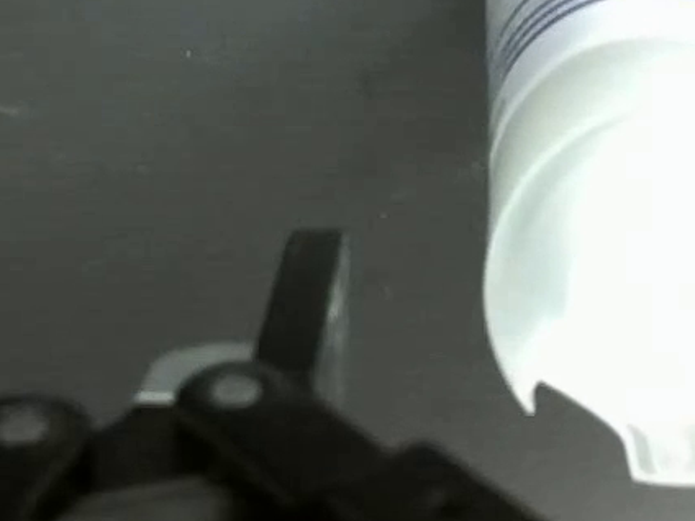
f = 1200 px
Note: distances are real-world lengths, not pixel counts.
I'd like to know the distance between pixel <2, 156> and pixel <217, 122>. 7.5 cm
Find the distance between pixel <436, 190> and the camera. 40.8 cm
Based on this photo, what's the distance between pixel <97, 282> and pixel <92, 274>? 0.4 cm
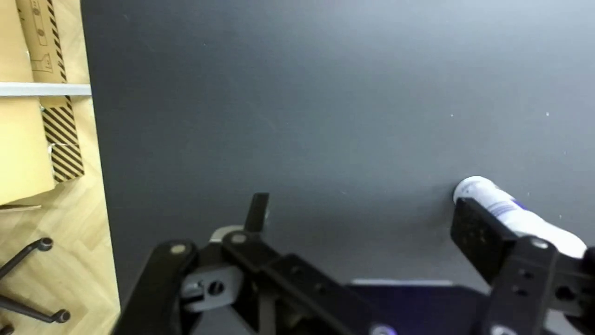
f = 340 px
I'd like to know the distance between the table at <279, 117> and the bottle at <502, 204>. 32.5 cm
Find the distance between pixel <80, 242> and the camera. 171.6 cm
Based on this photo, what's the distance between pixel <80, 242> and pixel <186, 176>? 149.2 cm
